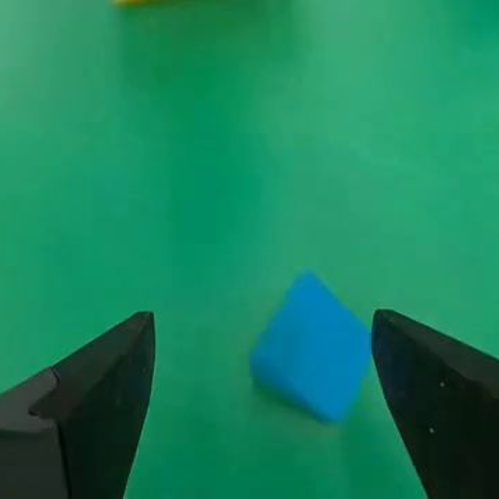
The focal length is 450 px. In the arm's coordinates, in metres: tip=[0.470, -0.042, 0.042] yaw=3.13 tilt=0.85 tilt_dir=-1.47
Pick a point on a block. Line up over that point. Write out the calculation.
Block: pixel (329, 372)
Going straight down, the gripper lands at: (267, 372)
Offset right in the picture ≈ 0.020 m
Offset up in the picture ≈ -0.002 m
Picture right, in the arm's axes = (cos(yaw), sin(yaw)) = (cos(3.13), sin(3.13)) = (-1.000, 0.012)
Picture up, in the arm's axes = (-sin(yaw), cos(yaw)) = (-0.012, -1.000)
Move = offset right * picture right + offset up * picture up = 0.020 * (-1.000, 0.012) + (-0.002) * (-0.012, -1.000) = (-0.020, 0.002) m
Target = tip + move = (0.470, -0.042) + (-0.020, 0.002) = (0.450, -0.040) m
Length of the move = sqrt((-0.020)^2 + 0.002^2) = 0.02010 m
Lined up before moving (within 0.02 m)? 0.02010 >= 0.02, so no
